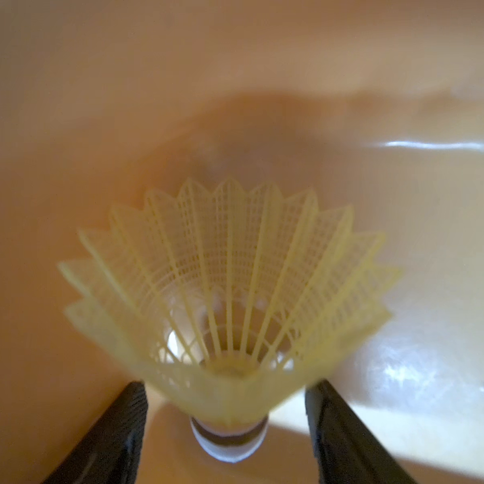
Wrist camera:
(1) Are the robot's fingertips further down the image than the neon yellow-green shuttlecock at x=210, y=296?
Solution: Yes
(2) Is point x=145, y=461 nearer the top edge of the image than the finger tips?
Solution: No
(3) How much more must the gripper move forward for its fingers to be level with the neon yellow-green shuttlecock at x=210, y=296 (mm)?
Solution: 12mm
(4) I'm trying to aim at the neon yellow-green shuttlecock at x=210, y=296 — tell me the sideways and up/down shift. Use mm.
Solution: Left: 6mm / up: 31mm
